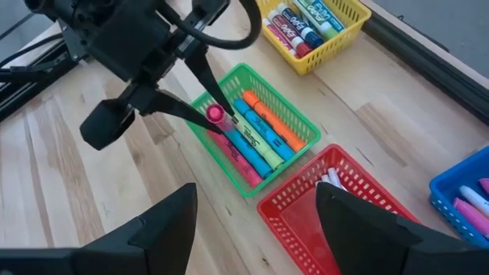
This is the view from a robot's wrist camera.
Question: From the TCP, which is closer: the red basket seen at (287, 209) or the pink marker seen at (477, 218)?
Answer: The red basket.

